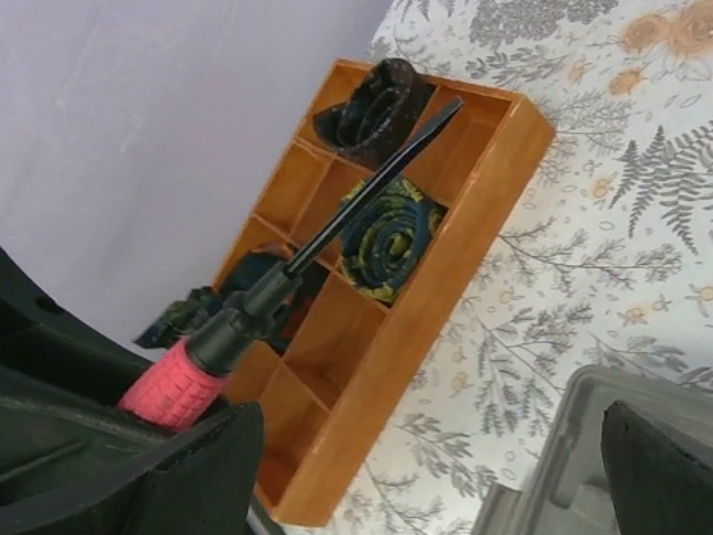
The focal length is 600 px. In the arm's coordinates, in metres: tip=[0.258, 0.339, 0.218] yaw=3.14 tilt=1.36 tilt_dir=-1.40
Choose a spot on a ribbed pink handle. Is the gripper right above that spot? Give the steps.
Ribbed pink handle: at (172, 395)
Where the gripper would land: (694, 513)
Gap right in the image ≈ -0.079 m
Gap up in the image ≈ 0.015 m
Image right, in the arm's axes = (cos(yaw), sin(yaw)) = (cos(3.14), sin(3.14)) = (-1.000, 0.002)
Image up, in the arm's axes = (-sin(yaw), cos(yaw)) = (-0.002, -1.000)
Move = gap right × image right + gap up × image up = -0.079 × (-1.000, 0.002) + 0.015 × (-0.002, -1.000) = (0.079, -0.015) m
Goal = tip + move = (0.258, 0.339) + (0.079, -0.015) = (0.337, 0.324) m
Distance to move = √(0.079² + (-0.015)²) = 0.080 m
Lined up (within 0.02 m)? 0.080 ≥ 0.02, so no
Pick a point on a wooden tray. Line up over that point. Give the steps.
Wooden tray: at (328, 395)
Where the gripper would land: (694, 513)
Gap right in the image ≈ -0.246 m
Gap up in the image ≈ 0.108 m
Image right, in the arm's axes = (cos(yaw), sin(yaw)) = (cos(3.14), sin(3.14)) = (-1.000, 0.002)
Image up, in the arm's axes = (-sin(yaw), cos(yaw)) = (-0.002, -1.000)
Move = gap right × image right + gap up × image up = -0.246 × (-1.000, 0.002) + 0.108 × (-0.002, -1.000) = (0.246, -0.108) m
Goal = tip + move = (0.258, 0.339) + (0.246, -0.108) = (0.504, 0.231) m
Distance to move = √(0.246² + (-0.108)²) = 0.269 m
Lined up before the move (within 0.02 m)? 0.269 ≥ 0.02, so no
